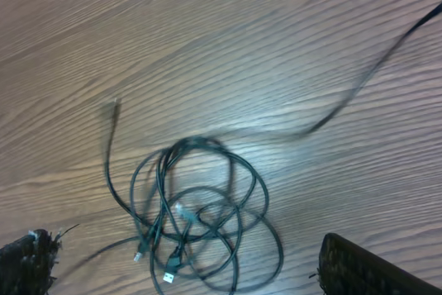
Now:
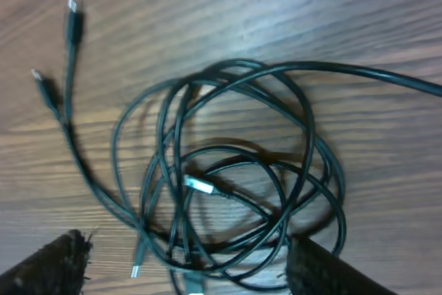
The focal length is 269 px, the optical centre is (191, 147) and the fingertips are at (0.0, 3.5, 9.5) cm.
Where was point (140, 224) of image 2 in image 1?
[139, 225]
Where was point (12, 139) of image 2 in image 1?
[69, 174]
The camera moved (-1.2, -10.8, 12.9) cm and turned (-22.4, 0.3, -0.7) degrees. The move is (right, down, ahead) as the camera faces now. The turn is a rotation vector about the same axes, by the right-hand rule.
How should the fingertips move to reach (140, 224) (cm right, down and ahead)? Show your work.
In image 1: (139, 225)
Lens distortion: small
Corrected for the turn = (139, 225) rotated by (22.4, -0.3, 0.7) degrees = (139, 117)
Disparity in y = 117 - 224 = -107 px
Pixels from centre = 117 - 147 = -30 px
Depth = (focal length * move down - pixels from centre * move ahead) / disparity = (269 * (-10.8) - (-30) * 12.9) / (-107) = (-2905.2 - (-387)) / (-107) = -2518.2 / (-107) = 23.5 cm
Right of the camera = (x - centre x) * depth / focal length = (140 - 191) * 23.5 / 269 = -4.5 cm
Down from the camera = (y - centre y) * depth / focal length = (224 - 147) * 23.5 / 269 = 6.7 cm
From the fingertips = (right, down, depth) - fingertips = (-4.5, 6.7, 23.5) - (0.0, 3.5, 9.5) = (-4.5, 3.2, 14.0) cm
Between the fingers? no
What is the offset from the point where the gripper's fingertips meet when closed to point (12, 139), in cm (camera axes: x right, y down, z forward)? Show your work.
In image 1: (69, 174)
Lens distortion: small
Corrected for the turn = (69, 174) rotated by (22.4, -0.3, 0.7) degrees = (63, 65)
Disparity in y = 65 - 139 = -74 px
Pixels from centre = 65 - 147 = -82 px
Depth = (focal length * move down - pixels from centre * move ahead) / disparity = (269 * (-10.8) - (-82) * 12.9) / (-74) = (-2905.2 - (-1057.8)) / (-74) = -1847.4 / (-74) = 25.0 cm
Right of the camera: about -16.8 cm
Down from the camera: about -0.8 cm
From the fingertips = (right, down, depth) - fingertips = (-16.8, -0.8, 25.0) - (0.0, 3.5, 9.5) = (-16.8, -4.3, 15.5) cm
Between the fingers? no
